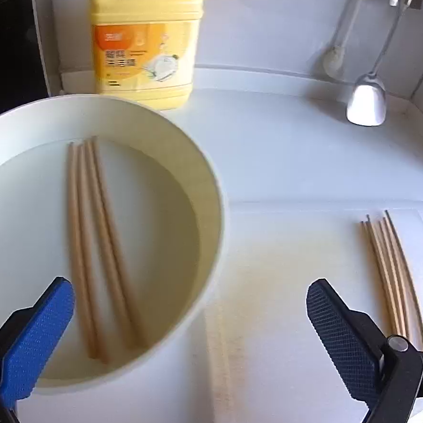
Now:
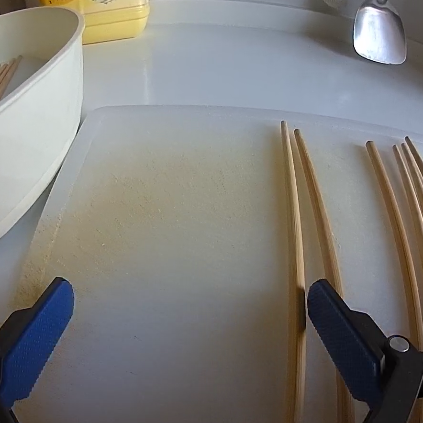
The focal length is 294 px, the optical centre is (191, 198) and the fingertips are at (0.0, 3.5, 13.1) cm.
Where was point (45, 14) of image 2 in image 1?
[131, 108]
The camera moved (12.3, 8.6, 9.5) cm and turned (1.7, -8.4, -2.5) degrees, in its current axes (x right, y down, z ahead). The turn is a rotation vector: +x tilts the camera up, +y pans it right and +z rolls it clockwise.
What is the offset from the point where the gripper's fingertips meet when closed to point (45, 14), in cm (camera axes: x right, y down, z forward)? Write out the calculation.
Match in image 1: (131, 108)
Lens distortion: too large to triangulate
Depth by eye: about 21.0 cm
Right of the camera: about -13.7 cm
Down from the camera: about -17.3 cm
From the fingertips = (right, down, depth) - fingertips = (-13.7, -17.3, 21.0) - (0.0, 3.5, 13.1) = (-13.7, -20.8, 7.9) cm
If I closed now, would that point be between the fingertips? no
